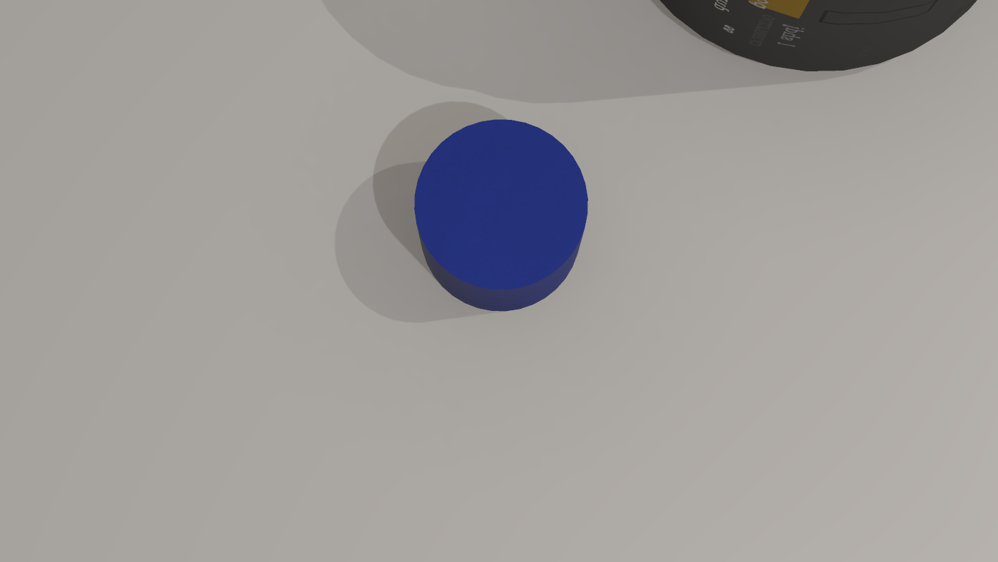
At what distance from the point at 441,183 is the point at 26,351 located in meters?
0.09

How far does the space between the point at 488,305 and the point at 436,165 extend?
33 millimetres

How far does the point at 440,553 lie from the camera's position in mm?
332

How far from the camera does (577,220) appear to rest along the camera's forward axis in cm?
31.5

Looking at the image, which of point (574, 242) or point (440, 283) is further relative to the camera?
point (440, 283)

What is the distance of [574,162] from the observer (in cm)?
31.6

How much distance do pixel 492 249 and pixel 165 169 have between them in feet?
0.25

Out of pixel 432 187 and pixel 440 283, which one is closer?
pixel 432 187

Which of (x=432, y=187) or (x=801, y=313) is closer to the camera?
(x=432, y=187)

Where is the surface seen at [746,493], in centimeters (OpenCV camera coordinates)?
(5.0, 4.3, 33.4)

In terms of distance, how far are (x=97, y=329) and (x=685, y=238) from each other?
0.12 m

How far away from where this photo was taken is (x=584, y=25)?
0.35 metres

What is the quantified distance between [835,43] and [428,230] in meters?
0.09

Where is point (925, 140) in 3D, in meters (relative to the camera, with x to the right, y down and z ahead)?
(0.089, -0.029, 0.346)

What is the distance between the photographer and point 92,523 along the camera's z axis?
1.091 feet

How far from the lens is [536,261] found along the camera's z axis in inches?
12.33

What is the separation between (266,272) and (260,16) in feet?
0.18

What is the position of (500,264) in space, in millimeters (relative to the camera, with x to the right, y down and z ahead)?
(0, -3, 313)

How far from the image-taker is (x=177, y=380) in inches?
13.28

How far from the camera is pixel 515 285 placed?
0.31m

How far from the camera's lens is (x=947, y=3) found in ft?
1.02
